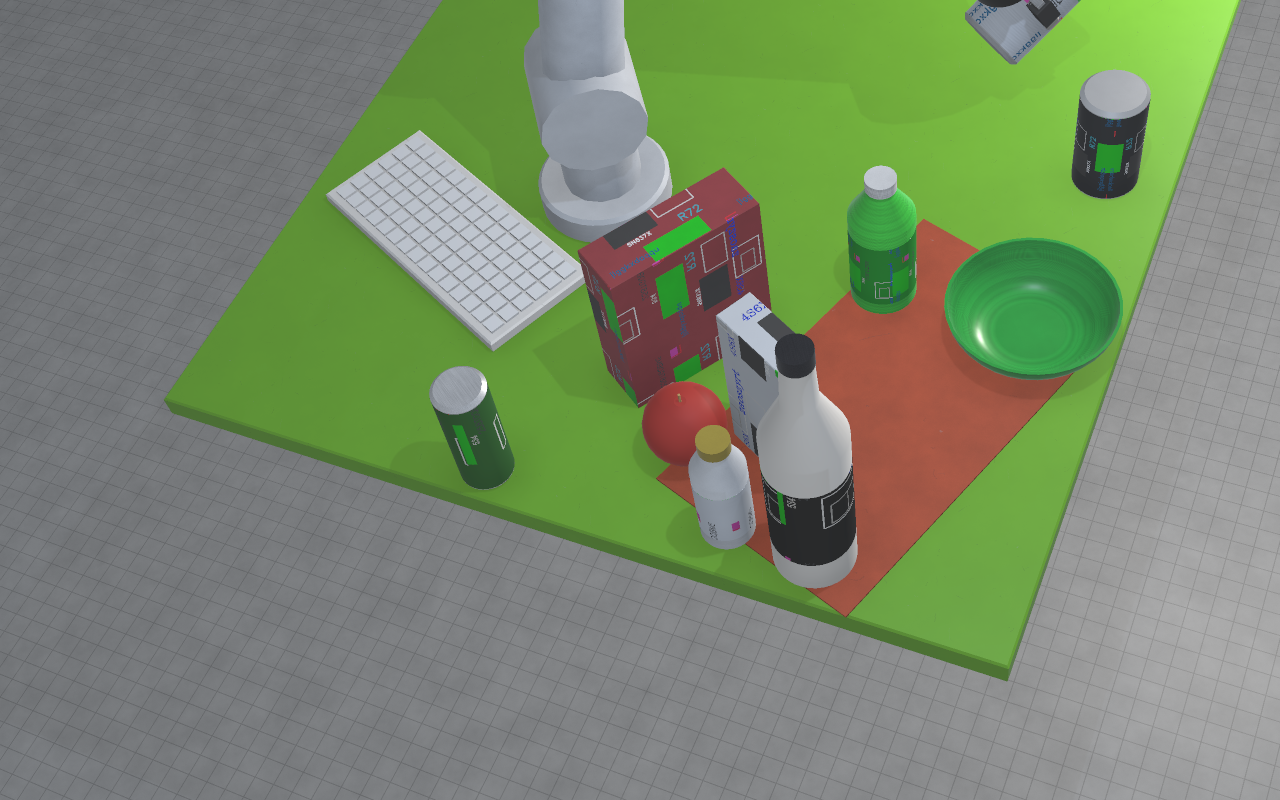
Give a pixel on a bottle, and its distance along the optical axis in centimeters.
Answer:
[882, 244], 155.0 centimeters

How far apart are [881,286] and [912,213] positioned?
3.31 inches

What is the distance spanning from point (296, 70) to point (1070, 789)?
2.060 metres

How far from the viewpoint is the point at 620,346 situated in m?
1.543

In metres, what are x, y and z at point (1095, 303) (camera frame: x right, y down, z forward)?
(0.434, -0.092, 1.586)

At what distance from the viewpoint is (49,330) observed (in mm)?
3040

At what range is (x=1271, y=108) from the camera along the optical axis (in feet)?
9.684

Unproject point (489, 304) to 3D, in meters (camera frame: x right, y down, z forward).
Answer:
(-0.153, -0.097, 1.691)

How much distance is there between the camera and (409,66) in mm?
1940

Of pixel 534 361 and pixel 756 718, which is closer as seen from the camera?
pixel 534 361

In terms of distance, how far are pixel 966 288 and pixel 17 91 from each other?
2.490 m

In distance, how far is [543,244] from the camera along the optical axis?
1728mm

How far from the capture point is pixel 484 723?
2.466 m

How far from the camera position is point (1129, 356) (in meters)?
2.688

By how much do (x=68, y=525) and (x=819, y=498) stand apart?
5.930ft

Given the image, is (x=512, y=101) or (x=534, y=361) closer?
(x=534, y=361)

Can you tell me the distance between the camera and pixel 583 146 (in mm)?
1635

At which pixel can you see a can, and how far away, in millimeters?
(1110,133), 1603 millimeters
